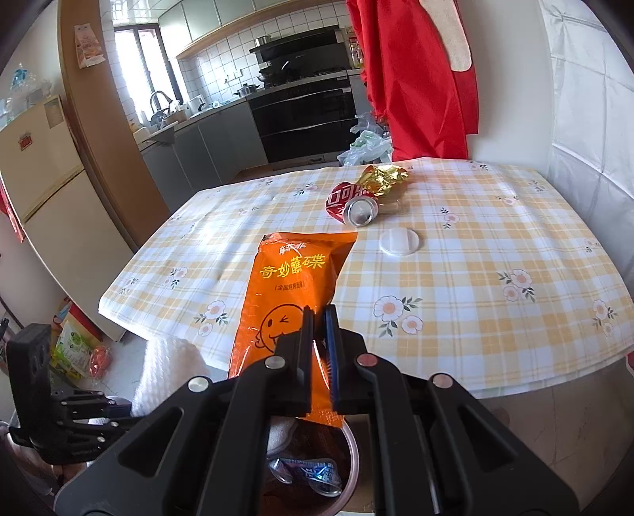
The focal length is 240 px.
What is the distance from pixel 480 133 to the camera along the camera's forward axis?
19.36 inches

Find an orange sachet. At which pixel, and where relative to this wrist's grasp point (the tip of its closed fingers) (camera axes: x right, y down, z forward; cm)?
(291, 294), offset (-1.6, -1.4, 0.6)

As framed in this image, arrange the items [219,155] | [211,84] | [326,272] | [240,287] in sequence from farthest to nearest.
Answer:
[211,84] > [219,155] > [240,287] > [326,272]

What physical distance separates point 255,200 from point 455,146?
1.842ft

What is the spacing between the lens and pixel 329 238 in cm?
14.6

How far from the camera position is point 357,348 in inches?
3.53

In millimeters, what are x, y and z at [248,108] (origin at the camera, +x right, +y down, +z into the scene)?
(-611, -1287, 1824)

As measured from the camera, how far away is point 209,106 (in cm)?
196.9

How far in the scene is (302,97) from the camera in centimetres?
170.8

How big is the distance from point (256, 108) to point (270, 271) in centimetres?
216.9

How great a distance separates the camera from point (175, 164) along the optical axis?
4.748 ft

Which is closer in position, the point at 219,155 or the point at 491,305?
the point at 491,305

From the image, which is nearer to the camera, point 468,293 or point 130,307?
point 468,293

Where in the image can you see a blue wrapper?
(309, 474)

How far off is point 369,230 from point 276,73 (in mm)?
2092

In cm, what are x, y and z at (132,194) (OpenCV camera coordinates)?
(-103.1, -33.1, 104.5)

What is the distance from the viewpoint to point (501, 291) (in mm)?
261

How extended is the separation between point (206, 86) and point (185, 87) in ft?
0.865

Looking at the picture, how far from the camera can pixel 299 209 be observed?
1.767 feet
